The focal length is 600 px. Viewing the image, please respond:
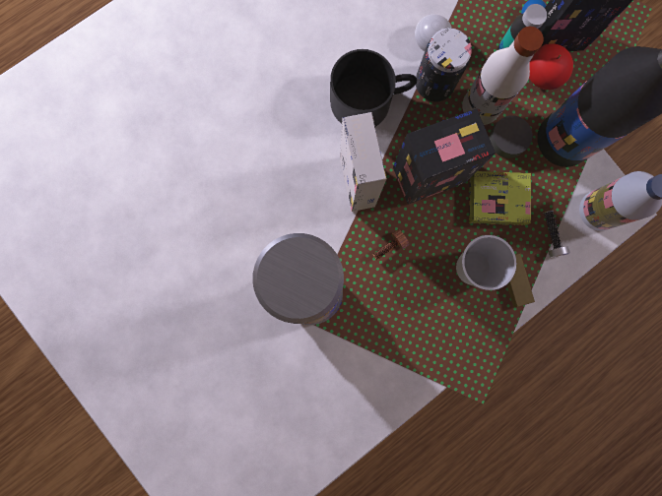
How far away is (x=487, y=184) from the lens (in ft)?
2.887

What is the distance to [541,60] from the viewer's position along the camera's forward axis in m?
0.872

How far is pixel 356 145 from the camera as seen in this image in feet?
2.366

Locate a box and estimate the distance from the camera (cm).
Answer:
[442, 155], 73.8 cm

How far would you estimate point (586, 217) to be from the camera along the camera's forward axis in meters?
0.887

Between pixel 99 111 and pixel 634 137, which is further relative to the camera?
pixel 634 137

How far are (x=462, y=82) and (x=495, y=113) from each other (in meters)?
0.092

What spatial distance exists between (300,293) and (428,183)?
0.343 metres

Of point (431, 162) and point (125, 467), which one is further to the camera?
point (125, 467)

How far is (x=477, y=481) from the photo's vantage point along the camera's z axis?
1521 millimetres

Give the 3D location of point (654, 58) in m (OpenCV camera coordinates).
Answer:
(0.348, -0.204, 0.629)

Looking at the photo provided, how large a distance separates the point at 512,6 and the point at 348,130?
1.380 feet

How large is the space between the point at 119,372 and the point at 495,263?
1.833 feet

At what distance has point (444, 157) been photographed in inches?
29.05

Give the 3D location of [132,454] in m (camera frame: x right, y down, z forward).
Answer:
(-0.276, 0.288, 0.866)

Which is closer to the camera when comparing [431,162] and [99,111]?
[431,162]

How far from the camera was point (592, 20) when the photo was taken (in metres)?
0.829

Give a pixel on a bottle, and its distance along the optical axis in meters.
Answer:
(502, 76), 0.761 meters

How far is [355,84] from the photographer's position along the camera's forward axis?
3.025 ft
